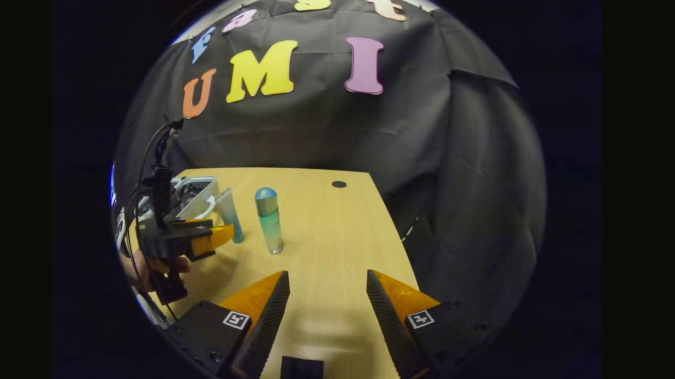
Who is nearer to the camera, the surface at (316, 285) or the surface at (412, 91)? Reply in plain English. That's the surface at (316, 285).
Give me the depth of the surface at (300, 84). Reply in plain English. The camera is 592 millimeters from the surface at (300, 84).
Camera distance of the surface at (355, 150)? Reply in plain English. I'd say 723 millimeters.
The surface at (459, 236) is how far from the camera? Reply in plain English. Its depth is about 641 millimeters.
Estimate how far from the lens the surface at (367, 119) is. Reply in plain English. The surface at (367, 119) sits about 662 millimeters away.
